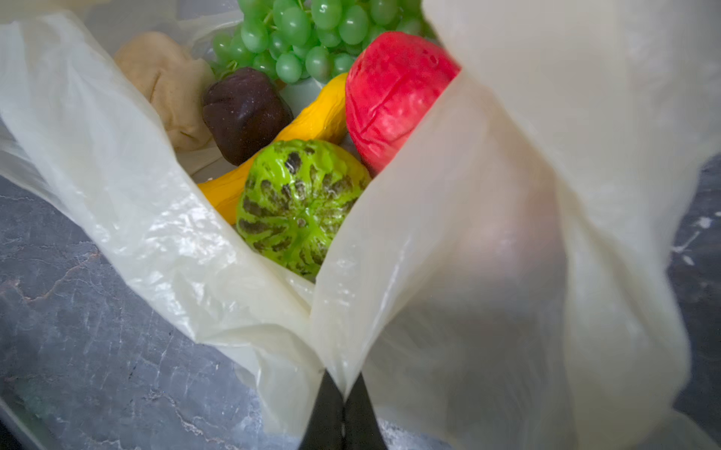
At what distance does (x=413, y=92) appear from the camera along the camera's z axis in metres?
0.11

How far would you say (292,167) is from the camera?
0.407ft

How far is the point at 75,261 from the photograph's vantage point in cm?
22.8

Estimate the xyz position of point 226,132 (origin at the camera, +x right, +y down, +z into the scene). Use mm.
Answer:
(-74, -53, 156)

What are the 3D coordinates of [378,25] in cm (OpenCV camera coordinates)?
(2.0, -11.5, 15.5)

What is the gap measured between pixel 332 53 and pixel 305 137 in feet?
0.21

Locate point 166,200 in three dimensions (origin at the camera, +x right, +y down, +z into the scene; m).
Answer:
(-0.070, -0.009, 0.099)

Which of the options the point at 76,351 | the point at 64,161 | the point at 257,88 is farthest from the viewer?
the point at 76,351

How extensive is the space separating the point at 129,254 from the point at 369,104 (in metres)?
0.12

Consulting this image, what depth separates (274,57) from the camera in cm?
17.7

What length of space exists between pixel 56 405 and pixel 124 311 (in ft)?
0.28

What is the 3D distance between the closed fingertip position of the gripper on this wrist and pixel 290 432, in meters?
0.06

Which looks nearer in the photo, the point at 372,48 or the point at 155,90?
the point at 372,48

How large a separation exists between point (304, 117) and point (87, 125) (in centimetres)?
9.5

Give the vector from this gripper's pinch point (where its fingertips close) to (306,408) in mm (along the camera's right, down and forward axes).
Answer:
(-17, 30, 23)

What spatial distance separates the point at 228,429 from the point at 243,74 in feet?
0.69

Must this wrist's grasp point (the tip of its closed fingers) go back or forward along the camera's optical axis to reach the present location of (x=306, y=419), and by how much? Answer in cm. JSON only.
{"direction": "forward", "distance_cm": 2.4}

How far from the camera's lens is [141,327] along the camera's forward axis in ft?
0.64

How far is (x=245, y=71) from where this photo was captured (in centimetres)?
15.9

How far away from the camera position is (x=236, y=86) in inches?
6.06

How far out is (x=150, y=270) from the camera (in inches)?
3.98

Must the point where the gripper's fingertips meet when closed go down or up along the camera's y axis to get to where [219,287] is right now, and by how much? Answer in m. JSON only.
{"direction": "up", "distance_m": 0.026}

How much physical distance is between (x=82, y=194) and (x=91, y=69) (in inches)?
1.83

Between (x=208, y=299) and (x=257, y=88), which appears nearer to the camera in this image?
(x=208, y=299)

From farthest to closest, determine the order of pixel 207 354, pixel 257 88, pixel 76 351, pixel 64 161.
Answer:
1. pixel 76 351
2. pixel 207 354
3. pixel 257 88
4. pixel 64 161

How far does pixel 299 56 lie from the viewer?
0.17 meters

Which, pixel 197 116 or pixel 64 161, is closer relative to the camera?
pixel 64 161
